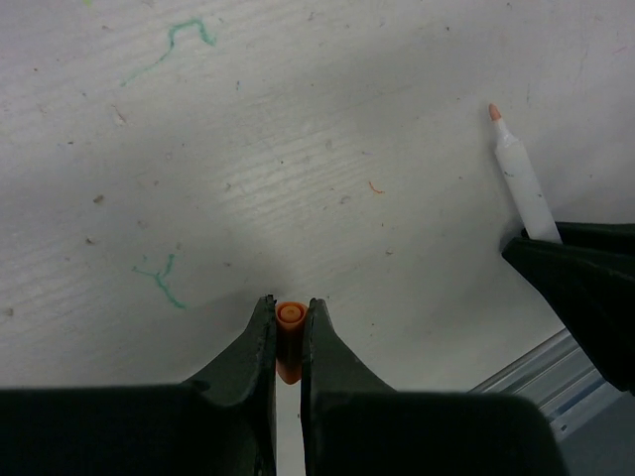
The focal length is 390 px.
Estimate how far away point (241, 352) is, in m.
0.092
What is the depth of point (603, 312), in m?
0.175
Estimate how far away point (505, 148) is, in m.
0.187
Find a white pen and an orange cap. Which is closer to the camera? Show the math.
White pen: at (514, 163), depth: about 18.7 cm
Orange cap: at (290, 312), depth: about 12.4 cm
Compare the depths: 12.4 < 18.7
Answer: orange cap
